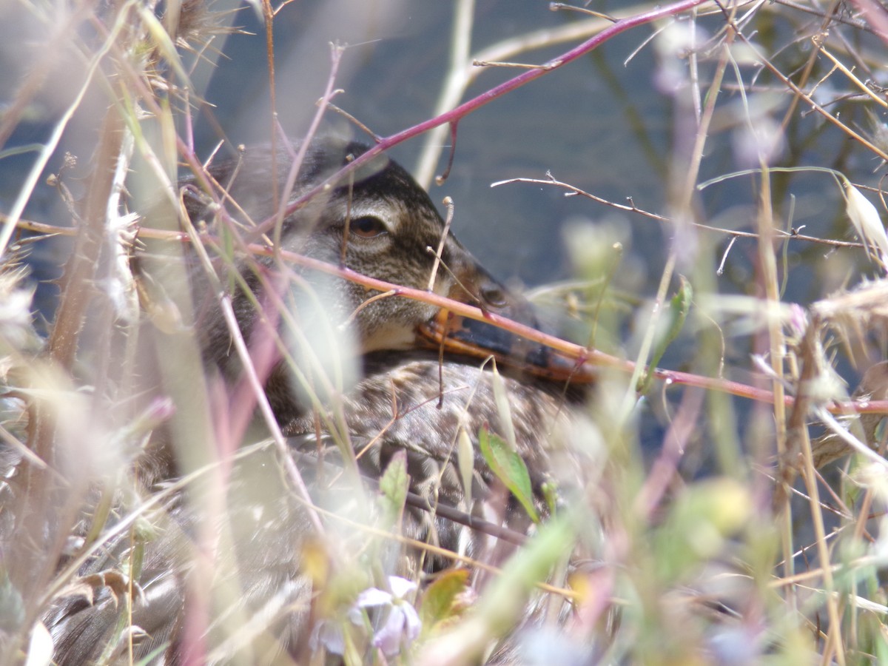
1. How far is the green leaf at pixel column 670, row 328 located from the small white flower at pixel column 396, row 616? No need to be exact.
About 11 cm
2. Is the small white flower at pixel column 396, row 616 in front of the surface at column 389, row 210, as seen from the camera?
Yep
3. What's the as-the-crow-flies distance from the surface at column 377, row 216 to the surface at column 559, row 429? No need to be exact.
About 11 cm
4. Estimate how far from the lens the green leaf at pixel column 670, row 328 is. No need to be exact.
About 40 cm
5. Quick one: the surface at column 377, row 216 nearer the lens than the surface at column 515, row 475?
Nope
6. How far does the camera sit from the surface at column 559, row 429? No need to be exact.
About 57 cm
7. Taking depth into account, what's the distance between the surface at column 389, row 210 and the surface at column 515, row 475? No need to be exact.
About 21 cm
